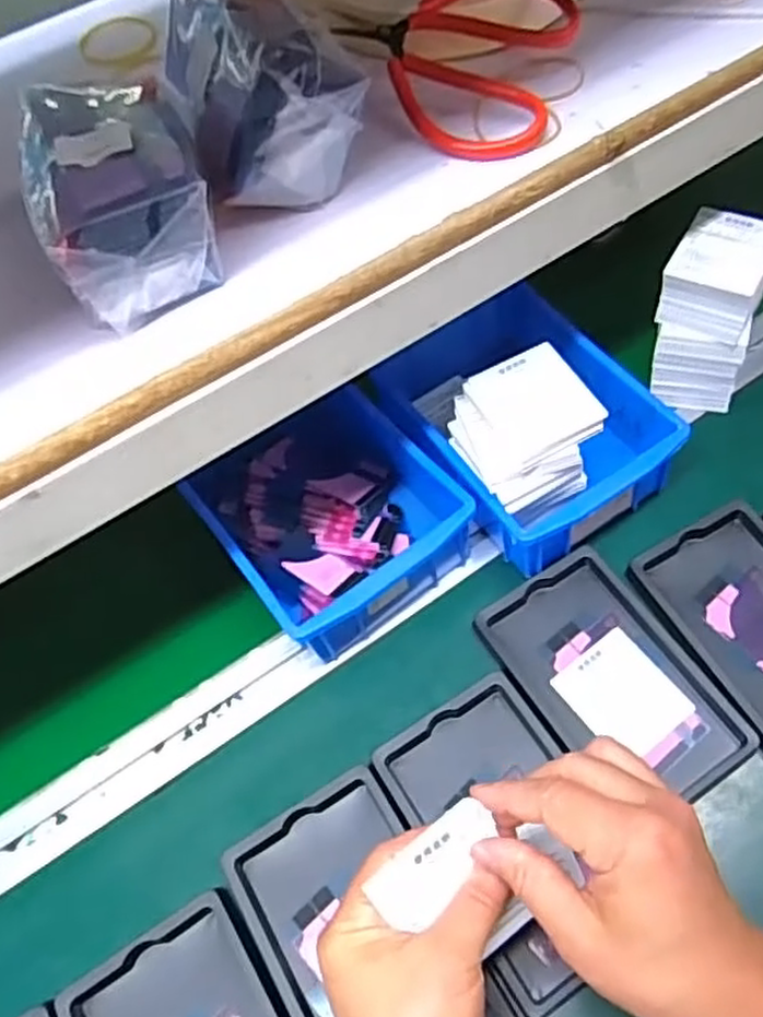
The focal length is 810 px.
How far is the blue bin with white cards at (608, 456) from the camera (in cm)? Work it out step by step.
Opposite edges: (455, 319), (621, 516)
True span ≈ 17.0 cm
Span in the image = sqrt((621 - 455)^2 + (516 - 319)^2) = 258 px
Depth = focal length * true span / span in the image = 810 * 17.0 / 258 = 53.4 cm
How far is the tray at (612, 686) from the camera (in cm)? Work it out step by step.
Opposite edges: (521, 586), (704, 793)
True span ≈ 16.7 cm
Span in the image = sqrt((704 - 521)^2 + (793 - 586)^2) = 276 px
Depth = focal length * true span / span in the image = 810 * 16.7 / 276 = 49.0 cm
